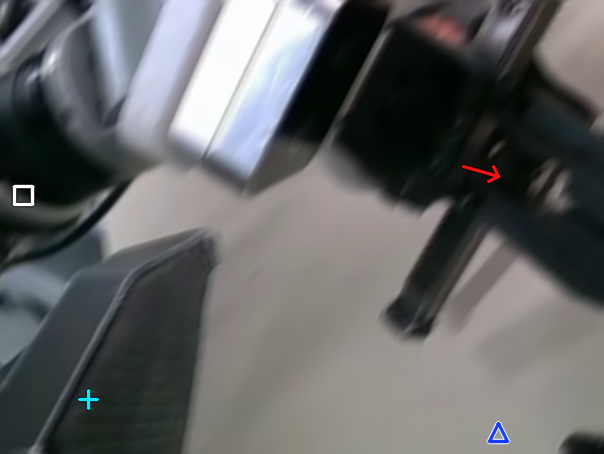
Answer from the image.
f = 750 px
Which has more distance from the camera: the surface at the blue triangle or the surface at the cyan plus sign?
The surface at the blue triangle.

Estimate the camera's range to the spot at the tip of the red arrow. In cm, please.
About 16.4 cm.

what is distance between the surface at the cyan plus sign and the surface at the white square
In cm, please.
About 24.0 cm.

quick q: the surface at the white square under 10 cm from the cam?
No.

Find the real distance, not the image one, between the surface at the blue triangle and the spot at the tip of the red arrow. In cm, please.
About 7.3 cm.

